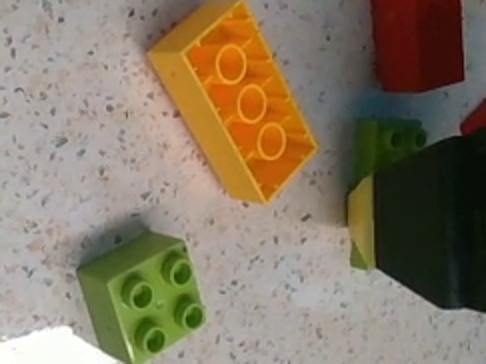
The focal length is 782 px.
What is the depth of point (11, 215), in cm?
23.6
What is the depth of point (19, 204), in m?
0.238
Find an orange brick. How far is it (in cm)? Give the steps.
Location: (235, 100)
Opposite edges: (188, 17), (286, 182)
Apparent size = sqrt((286 - 188)**2 + (182 - 17)**2) = 192 px
True size ~ 6.6 cm
Distance = focal length * true size / apparent size = 782 * 6.6 / 192 = 26.9 cm
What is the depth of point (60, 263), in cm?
24.8
